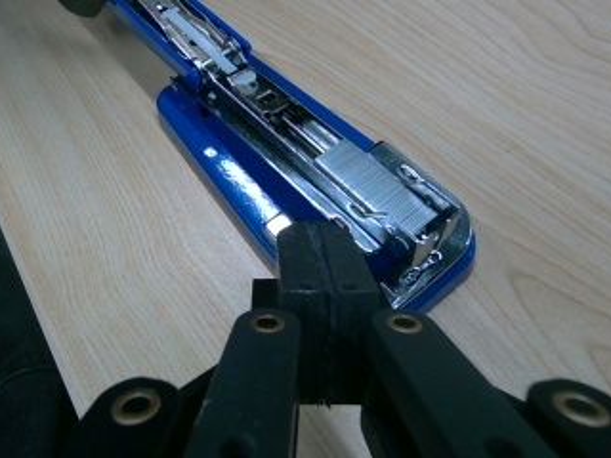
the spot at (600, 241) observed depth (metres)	0.141
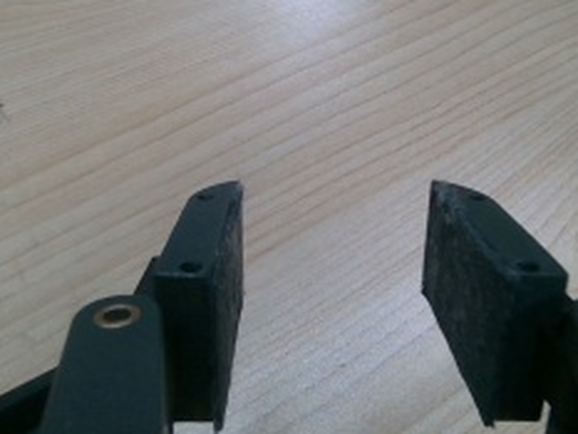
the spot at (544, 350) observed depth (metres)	0.073
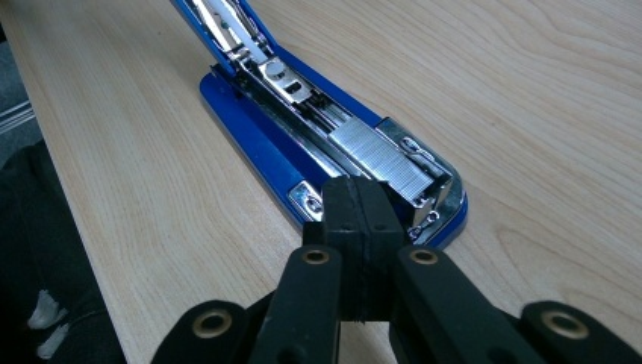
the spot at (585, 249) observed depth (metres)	0.117
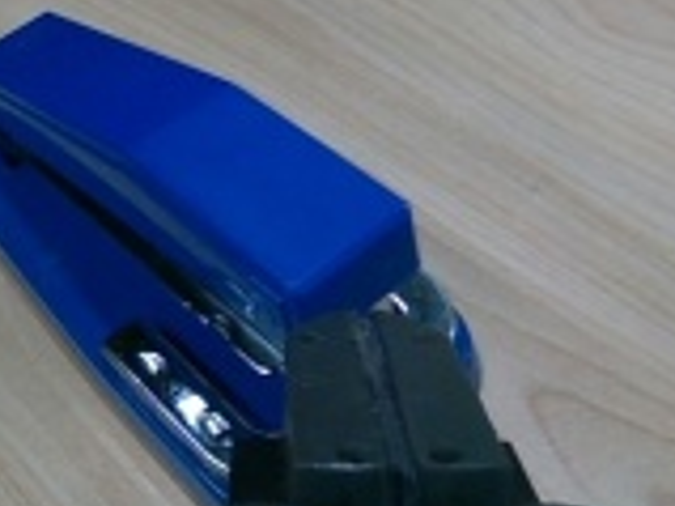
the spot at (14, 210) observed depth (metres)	0.192
